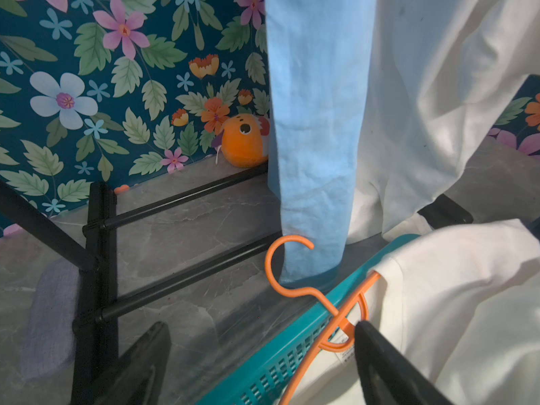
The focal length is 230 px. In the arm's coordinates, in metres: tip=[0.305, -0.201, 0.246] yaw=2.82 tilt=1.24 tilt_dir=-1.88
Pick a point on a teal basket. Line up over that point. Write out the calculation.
Teal basket: at (254, 385)
Where the gripper would land: (273, 386)
Offset right in the image ≈ -0.014 m
Offset up in the image ≈ -0.002 m
Image right, in the arm's axes = (cos(yaw), sin(yaw)) = (cos(2.82), sin(2.82)) = (-0.949, 0.316)
Image up, in the arm's axes = (-sin(yaw), cos(yaw)) = (-0.316, -0.949)
Move = offset right * image right + offset up * image up = -0.014 * (-0.949, 0.316) + (-0.002) * (-0.316, -0.949) = (0.014, -0.003) m
Target = tip + move = (0.305, -0.201) + (0.014, -0.003) = (0.319, -0.204) m
Distance to move = sqrt(0.014^2 + (-0.003)^2) = 0.014 m
Lined up before moving (within 0.02 m)? 0.014 < 0.02, so yes
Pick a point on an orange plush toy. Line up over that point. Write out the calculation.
Orange plush toy: at (241, 141)
Where the gripper would land: (273, 386)
Offset right in the image ≈ -0.052 m
Offset up in the image ≈ 0.360 m
Image right, in the arm's axes = (cos(yaw), sin(yaw)) = (cos(2.82), sin(2.82)) = (-0.949, 0.316)
Image up, in the arm's axes = (-sin(yaw), cos(yaw)) = (-0.316, -0.949)
Move = offset right * image right + offset up * image up = -0.052 * (-0.949, 0.316) + 0.360 * (-0.316, -0.949) = (-0.064, -0.358) m
Target = tip + move = (0.305, -0.201) + (-0.064, -0.358) = (0.241, -0.559) m
Distance to move = sqrt((-0.064)^2 + (-0.358)^2) = 0.364 m
Lined up before moving (within 0.02 m)? 0.364 >= 0.02, so no
